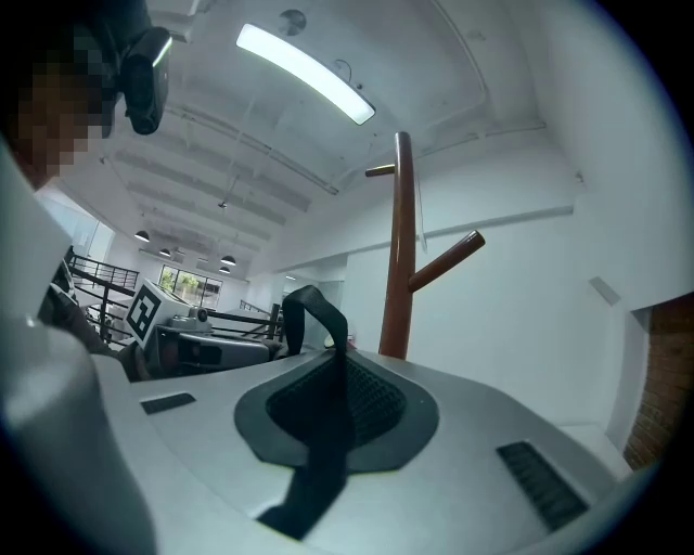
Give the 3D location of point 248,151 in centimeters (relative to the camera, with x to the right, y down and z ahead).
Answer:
(-160.8, -206.7, 218.9)

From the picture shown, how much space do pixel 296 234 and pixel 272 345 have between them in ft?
12.339

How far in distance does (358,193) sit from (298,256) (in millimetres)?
1707

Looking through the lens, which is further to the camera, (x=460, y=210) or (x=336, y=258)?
(x=336, y=258)

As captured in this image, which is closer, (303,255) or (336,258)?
(336,258)

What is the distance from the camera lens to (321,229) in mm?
2836

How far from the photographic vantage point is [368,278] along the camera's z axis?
1.803 metres

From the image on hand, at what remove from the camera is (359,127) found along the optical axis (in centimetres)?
158.1

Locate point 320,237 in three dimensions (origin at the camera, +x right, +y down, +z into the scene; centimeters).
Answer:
(-39.7, -59.8, 277.6)

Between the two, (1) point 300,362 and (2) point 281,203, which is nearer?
(1) point 300,362

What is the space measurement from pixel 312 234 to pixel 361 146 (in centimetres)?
170.8

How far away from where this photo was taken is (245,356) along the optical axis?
0.498ft

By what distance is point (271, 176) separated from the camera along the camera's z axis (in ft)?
9.316

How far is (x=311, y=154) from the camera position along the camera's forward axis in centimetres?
211.3

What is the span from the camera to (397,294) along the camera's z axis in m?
0.164

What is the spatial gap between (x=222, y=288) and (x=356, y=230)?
5493mm

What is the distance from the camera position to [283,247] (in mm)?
4170

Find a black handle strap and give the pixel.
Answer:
[316, 444]
